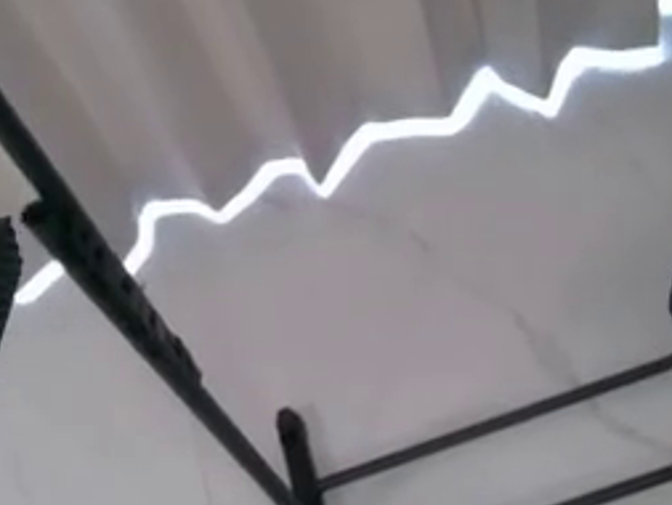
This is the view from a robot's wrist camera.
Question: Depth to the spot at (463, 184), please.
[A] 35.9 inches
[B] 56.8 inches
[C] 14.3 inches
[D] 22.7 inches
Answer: B

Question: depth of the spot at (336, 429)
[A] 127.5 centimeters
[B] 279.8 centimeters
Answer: A

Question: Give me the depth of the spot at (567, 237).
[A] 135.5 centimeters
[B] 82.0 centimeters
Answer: A

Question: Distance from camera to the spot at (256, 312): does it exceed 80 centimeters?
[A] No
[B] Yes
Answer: B

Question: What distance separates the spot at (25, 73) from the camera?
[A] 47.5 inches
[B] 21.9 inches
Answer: A

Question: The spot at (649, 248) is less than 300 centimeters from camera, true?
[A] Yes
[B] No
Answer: A

